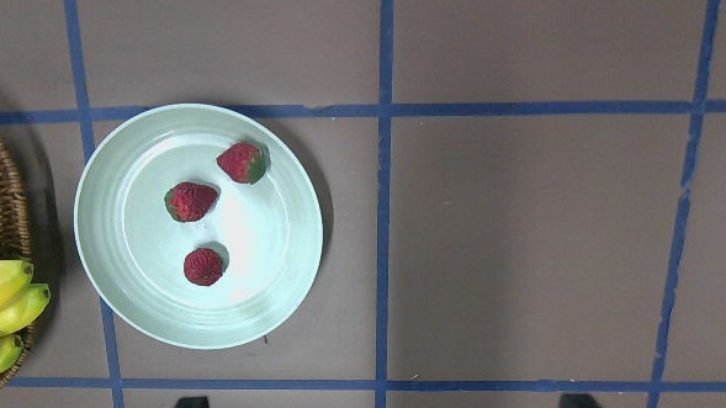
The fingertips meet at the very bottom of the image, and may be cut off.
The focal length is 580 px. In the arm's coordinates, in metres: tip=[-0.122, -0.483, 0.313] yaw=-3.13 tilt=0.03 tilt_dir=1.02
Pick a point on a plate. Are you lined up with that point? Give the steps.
Plate: at (264, 226)
Going straight down, the gripper lands at: (371, 223)
Offset right in the image ~ -0.086 m
Offset up in the image ~ 0.000 m
Image right, in the arm's axes = (cos(yaw), sin(yaw)) = (cos(-3.13), sin(-3.13)) = (-1.000, -0.012)
Image up, in the arm's axes = (-sin(yaw), cos(yaw)) = (0.012, -1.000)
Move = offset right * image right + offset up * image up = -0.086 * (-1.000, -0.012) + 0.000 * (0.012, -1.000) = (0.086, 0.001) m
Target = tip + move = (-0.122, -0.483) + (0.086, 0.001) = (-0.036, -0.482) m
Length of the move = sqrt(0.086**2 + 0.001**2) = 0.086 m
Lined up (within 0.02 m)? 0.086 >= 0.02, so no
